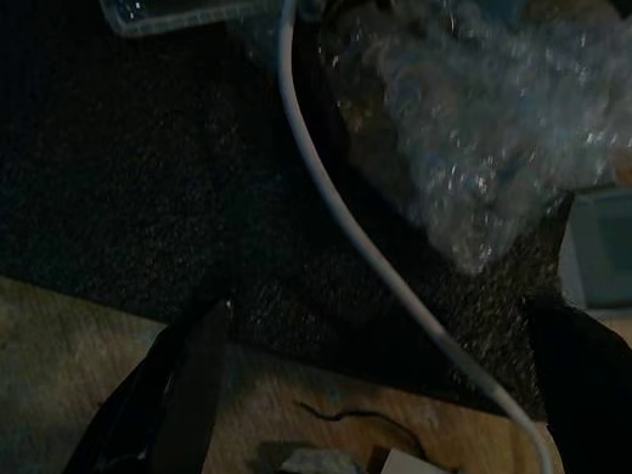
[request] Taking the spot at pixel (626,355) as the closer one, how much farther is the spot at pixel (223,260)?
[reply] Just about 59 millimeters.
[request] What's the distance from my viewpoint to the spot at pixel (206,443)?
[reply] Roughly 91 millimeters from the viewpoint.
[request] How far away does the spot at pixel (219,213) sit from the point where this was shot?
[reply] Roughly 141 millimeters.
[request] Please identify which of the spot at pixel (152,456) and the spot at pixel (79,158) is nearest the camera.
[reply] The spot at pixel (152,456) is closer to the camera.
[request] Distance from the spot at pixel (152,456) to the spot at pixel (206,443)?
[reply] Looks like 25 millimeters.
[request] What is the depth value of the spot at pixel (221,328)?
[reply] The spot at pixel (221,328) sits about 105 millimeters away.
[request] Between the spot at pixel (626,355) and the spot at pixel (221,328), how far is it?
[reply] That's roughly 76 millimeters.
